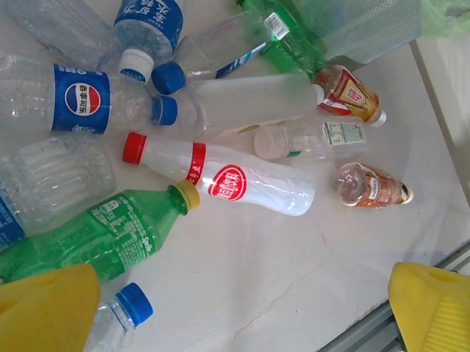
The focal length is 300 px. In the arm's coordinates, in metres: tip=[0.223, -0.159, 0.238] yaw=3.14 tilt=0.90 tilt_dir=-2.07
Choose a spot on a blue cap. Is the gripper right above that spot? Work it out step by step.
Blue cap: pixel (132, 298)
Where the gripper would land: (129, 271)
Error right in the image ≈ 0.005 m
Error up in the image ≈ -0.020 m
Image right, in the arm's axes = (cos(yaw), sin(yaw)) = (cos(3.14), sin(3.14)) = (-1.000, 0.002)
Image up, in the arm's axes = (-sin(yaw), cos(yaw)) = (-0.002, -1.000)
Move = error right × image right + error up × image up = 0.005 × (-1.000, 0.002) + (-0.020) × (-0.002, -1.000) = (-0.005, 0.020) m
Goal = tip + move = (0.223, -0.159) + (-0.005, 0.020) = (0.218, -0.139) m
Length of the move = √((-0.005)² + 0.020²) = 0.021 m
Lined up (within 0.02 m)? 0.021 ≥ 0.02, so no
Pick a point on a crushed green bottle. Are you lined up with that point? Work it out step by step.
Crushed green bottle: pixel (120, 231)
Where the gripper would land: (129, 271)
Error right in the image ≈ -0.012 m
Error up in the image ≈ 0.029 m
Image right, in the arm's axes = (cos(yaw), sin(yaw)) = (cos(3.14), sin(3.14)) = (-1.000, 0.002)
Image up, in the arm's axes = (-sin(yaw), cos(yaw)) = (-0.002, -1.000)
Move = error right × image right + error up × image up = -0.012 × (-1.000, 0.002) + 0.029 × (-0.002, -1.000) = (0.012, -0.029) m
Goal = tip + move = (0.223, -0.159) + (0.012, -0.029) = (0.235, -0.188) m
Length of the move = √(0.012² + (-0.029)²) = 0.031 m
Lined up (within 0.02 m)? 0.031 ≥ 0.02, so no
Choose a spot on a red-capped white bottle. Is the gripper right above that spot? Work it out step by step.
Red-capped white bottle: pixel (223, 172)
Where the gripper would land: (129, 271)
Error right in the image ≈ 0.080 m
Error up in the image ≈ 0.091 m
Image right, in the arm's axes = (cos(yaw), sin(yaw)) = (cos(3.14), sin(3.14)) = (-1.000, 0.002)
Image up, in the arm's axes = (-sin(yaw), cos(yaw)) = (-0.002, -1.000)
Move = error right × image right + error up × image up = 0.080 × (-1.000, 0.002) + 0.091 × (-0.002, -1.000) = (-0.080, -0.091) m
Goal = tip + move = (0.223, -0.159) + (-0.080, -0.091) = (0.143, -0.250) m
Length of the move = √((-0.080)² + (-0.091)²) = 0.121 m
Lined up (within 0.02 m)? 0.121 ≥ 0.02, so no
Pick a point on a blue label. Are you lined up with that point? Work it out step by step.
Blue label: pixel (82, 93)
Where the gripper would land: (129, 271)
Error right in the image ≈ -0.052 m
Error up in the image ≈ 0.137 m
Image right, in the arm's axes = (cos(yaw), sin(yaw)) = (cos(3.14), sin(3.14)) = (-1.000, 0.002)
Image up, in the arm's axes = (-sin(yaw), cos(yaw)) = (-0.002, -1.000)
Move = error right × image right + error up × image up = -0.052 × (-1.000, 0.002) + 0.137 × (-0.002, -1.000) = (0.052, -0.137) m
Goal = tip + move = (0.223, -0.159) + (0.052, -0.137) = (0.275, -0.296) m
Length of the move = √(0.052² + (-0.137)²) = 0.147 m
Lined up (within 0.02 m)? 0.147 ≥ 0.02, so no
